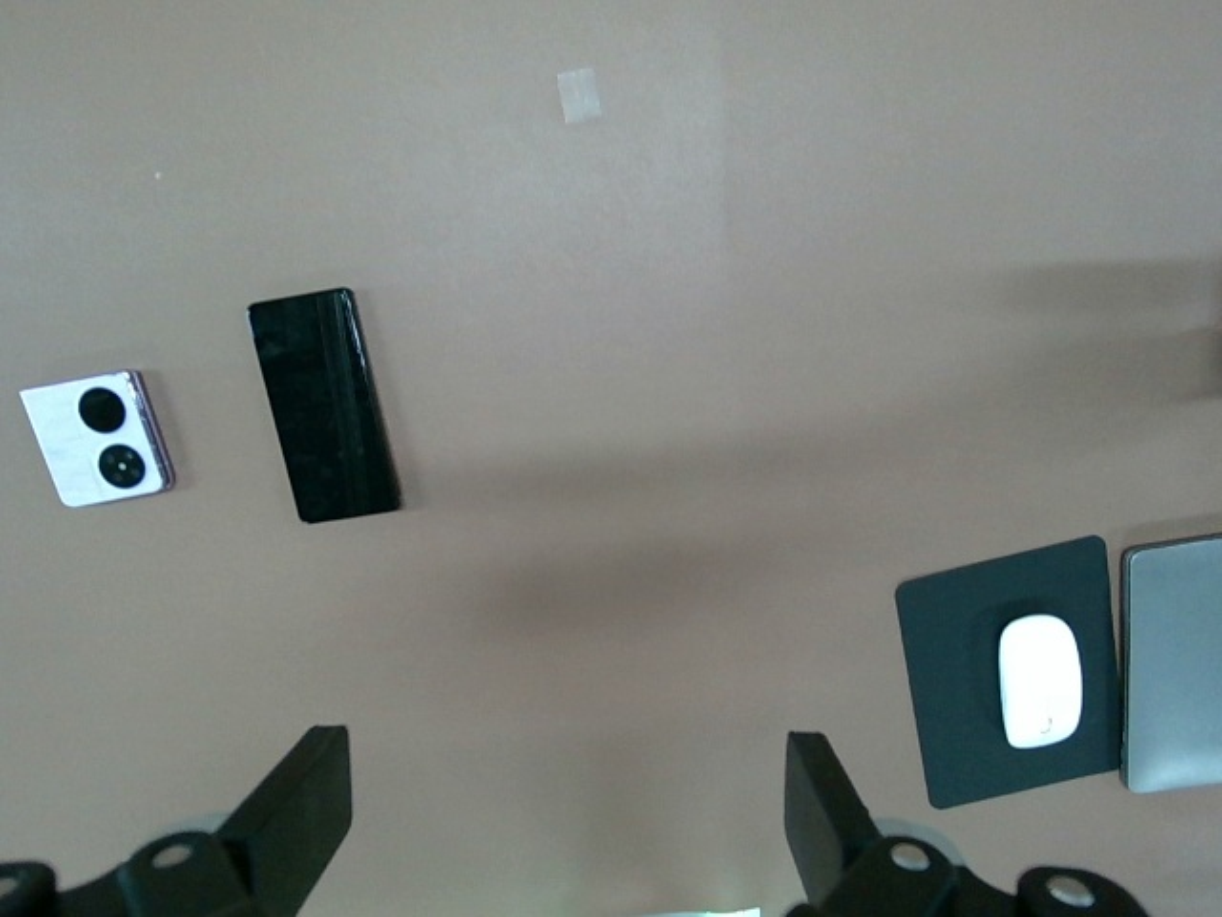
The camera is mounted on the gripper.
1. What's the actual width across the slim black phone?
71 mm
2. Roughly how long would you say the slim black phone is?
153 mm
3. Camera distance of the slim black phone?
498 mm
